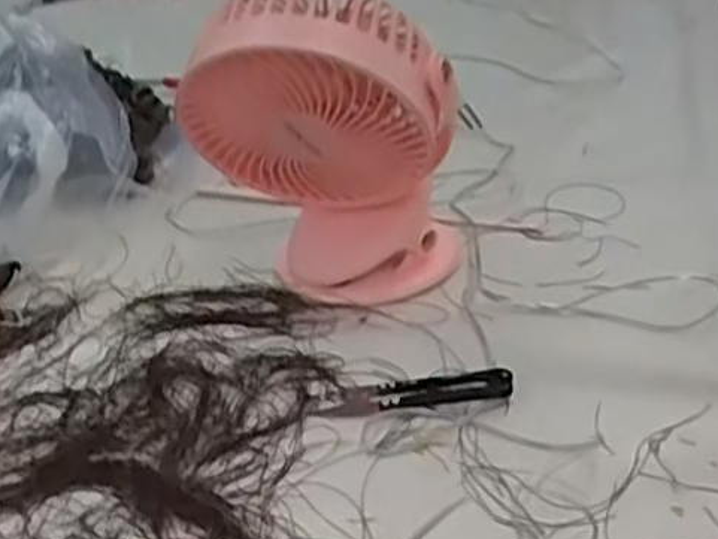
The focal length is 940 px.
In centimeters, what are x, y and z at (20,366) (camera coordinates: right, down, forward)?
(-18.1, 5.2, 49.4)

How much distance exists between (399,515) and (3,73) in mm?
360

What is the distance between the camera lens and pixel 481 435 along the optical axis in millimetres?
453

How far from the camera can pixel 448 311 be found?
0.525 meters

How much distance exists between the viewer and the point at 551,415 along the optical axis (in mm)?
461

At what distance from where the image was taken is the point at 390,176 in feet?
1.658

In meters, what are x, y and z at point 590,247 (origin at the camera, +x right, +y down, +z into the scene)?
(0.143, -0.014, 0.586)

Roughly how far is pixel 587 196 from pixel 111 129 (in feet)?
1.028

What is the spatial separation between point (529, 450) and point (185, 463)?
16.3 cm

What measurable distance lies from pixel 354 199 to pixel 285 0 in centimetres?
12.7

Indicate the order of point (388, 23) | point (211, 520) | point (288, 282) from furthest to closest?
point (288, 282)
point (388, 23)
point (211, 520)

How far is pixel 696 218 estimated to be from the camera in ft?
1.849

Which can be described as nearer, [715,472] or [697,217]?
[715,472]

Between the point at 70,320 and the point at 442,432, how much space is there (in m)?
0.223

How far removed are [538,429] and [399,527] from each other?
93 millimetres

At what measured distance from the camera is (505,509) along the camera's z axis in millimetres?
414

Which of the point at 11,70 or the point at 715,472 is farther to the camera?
the point at 11,70

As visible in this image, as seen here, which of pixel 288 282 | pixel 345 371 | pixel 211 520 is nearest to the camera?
pixel 211 520

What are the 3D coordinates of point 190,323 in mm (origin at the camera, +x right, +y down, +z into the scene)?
(-93, 30, 513)

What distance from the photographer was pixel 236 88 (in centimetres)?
46.0

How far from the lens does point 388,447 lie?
45.0cm

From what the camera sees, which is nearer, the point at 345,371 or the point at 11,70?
the point at 345,371

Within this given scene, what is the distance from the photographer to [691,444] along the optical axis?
1.464 ft
